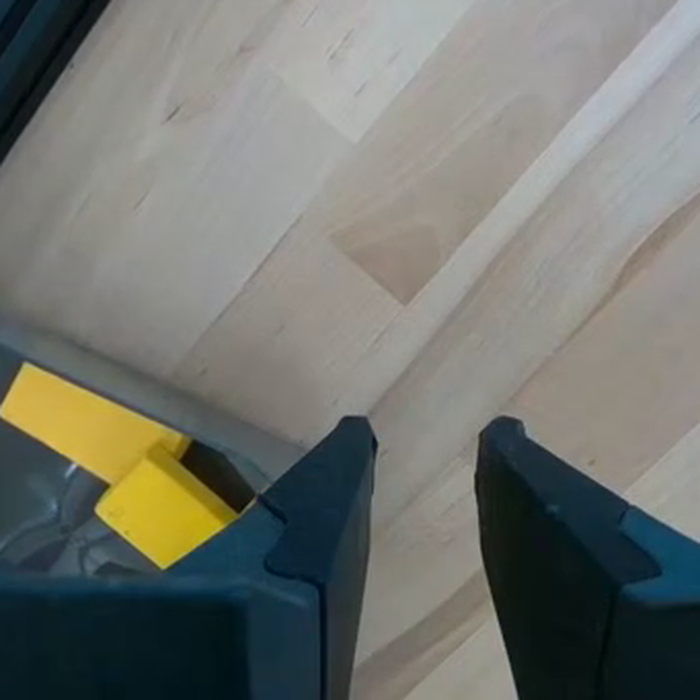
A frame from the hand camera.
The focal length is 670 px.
the yellow block seen at [101, 434] L-R distance from jaws: 9.6 cm left
the yellow block seen at [101, 434] along-axis distance ahead of gripper: 9.9 cm
